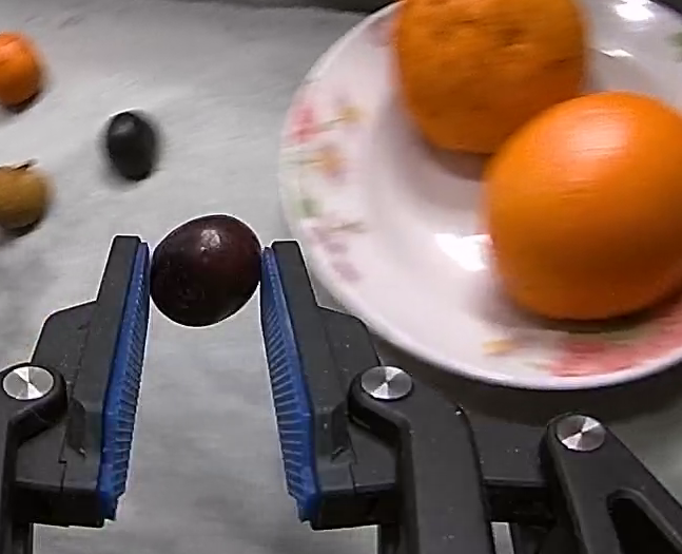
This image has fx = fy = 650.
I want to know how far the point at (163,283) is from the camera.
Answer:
About 0.123 m
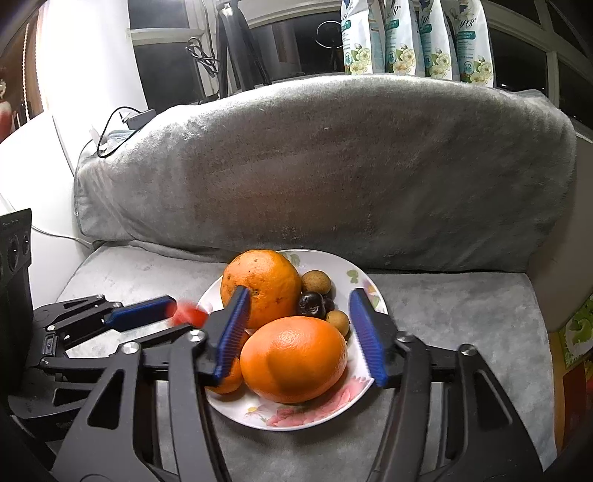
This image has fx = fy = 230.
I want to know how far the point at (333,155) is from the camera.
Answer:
About 0.178 m
